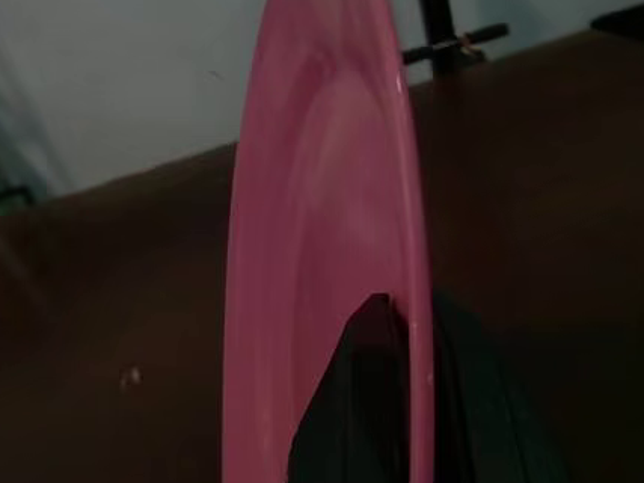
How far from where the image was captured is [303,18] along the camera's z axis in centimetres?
16.7

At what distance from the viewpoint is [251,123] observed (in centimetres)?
21.2

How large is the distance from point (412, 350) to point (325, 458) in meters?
0.016

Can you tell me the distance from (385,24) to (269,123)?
0.124 metres

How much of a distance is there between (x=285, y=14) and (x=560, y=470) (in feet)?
0.477

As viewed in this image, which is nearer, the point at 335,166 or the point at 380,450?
the point at 380,450

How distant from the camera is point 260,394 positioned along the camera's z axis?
0.682ft

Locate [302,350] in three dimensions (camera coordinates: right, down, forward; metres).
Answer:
(-0.006, 0.034, 0.191)

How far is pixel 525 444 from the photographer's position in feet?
0.230

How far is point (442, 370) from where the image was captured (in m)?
0.080

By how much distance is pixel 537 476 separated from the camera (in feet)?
0.220

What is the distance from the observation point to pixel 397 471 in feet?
0.225

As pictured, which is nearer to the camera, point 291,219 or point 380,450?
point 380,450

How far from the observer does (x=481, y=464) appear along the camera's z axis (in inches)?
2.67

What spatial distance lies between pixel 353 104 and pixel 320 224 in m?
0.041

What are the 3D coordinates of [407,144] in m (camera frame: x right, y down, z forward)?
(0.011, -0.012, 0.076)

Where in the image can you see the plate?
(323, 257)
